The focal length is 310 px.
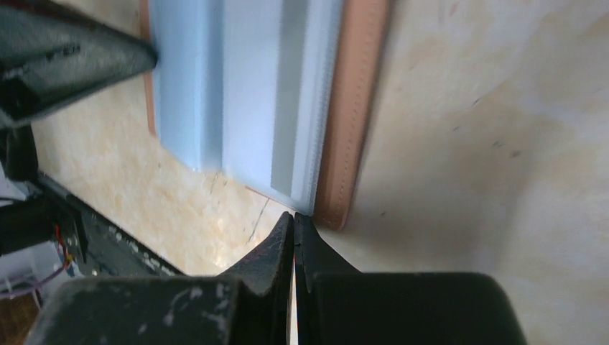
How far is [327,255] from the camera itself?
91 mm

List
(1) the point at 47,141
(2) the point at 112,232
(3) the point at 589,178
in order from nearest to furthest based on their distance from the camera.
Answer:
(3) the point at 589,178 → (2) the point at 112,232 → (1) the point at 47,141

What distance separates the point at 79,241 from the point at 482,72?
1.461 ft

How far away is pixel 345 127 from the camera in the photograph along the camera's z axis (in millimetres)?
121

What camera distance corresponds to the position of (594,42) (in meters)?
0.08

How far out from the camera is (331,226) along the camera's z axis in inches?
5.51

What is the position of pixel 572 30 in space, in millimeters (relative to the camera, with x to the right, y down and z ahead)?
(68, -37, 78)

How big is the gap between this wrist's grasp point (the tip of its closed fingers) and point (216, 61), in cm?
8.5

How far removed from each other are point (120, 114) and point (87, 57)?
3.60 inches

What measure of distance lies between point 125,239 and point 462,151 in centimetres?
31.6

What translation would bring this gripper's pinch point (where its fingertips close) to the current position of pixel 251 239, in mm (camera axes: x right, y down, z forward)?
(-27, 18, 33)

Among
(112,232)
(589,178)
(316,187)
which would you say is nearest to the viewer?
(589,178)

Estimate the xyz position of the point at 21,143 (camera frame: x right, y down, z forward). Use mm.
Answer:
(-391, -43, 423)

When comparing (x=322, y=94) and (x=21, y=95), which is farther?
(x=21, y=95)

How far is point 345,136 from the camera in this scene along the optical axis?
0.402ft

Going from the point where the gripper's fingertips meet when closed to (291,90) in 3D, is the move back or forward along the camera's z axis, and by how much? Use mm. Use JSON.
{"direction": "back", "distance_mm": 20}

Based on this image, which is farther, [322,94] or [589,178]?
[322,94]

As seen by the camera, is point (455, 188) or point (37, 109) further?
point (37, 109)

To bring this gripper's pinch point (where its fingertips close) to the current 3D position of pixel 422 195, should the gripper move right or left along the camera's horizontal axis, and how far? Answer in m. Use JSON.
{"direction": "right", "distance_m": 0.047}

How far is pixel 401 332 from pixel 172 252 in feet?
0.83

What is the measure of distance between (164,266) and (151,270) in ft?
0.09

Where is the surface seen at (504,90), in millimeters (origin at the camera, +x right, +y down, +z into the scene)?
(58, -25, 90)

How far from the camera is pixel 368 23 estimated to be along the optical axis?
0.11m

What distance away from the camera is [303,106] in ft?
0.42

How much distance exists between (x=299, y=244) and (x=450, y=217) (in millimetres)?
54

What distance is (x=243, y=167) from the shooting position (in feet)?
0.53

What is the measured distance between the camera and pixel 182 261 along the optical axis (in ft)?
0.81
